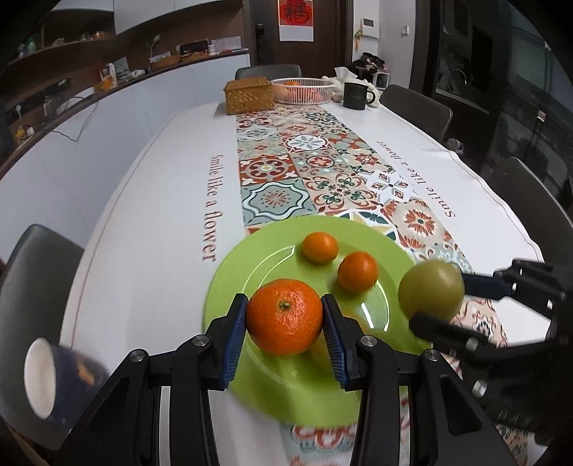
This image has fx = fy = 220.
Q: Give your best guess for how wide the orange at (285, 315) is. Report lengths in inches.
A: The real width of the orange at (285, 315) is roughly 1.5 in.
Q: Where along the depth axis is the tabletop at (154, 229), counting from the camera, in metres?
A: The tabletop at (154, 229) has a depth from the camera of 0.287 m.
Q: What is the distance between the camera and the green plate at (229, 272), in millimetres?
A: The green plate at (229, 272) is at a depth of 213 mm.
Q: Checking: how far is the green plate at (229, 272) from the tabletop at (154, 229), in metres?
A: The distance of the green plate at (229, 272) from the tabletop at (154, 229) is about 0.165 m.
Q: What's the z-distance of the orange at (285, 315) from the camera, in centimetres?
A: The orange at (285, 315) appears at a camera distance of 9.8 cm.
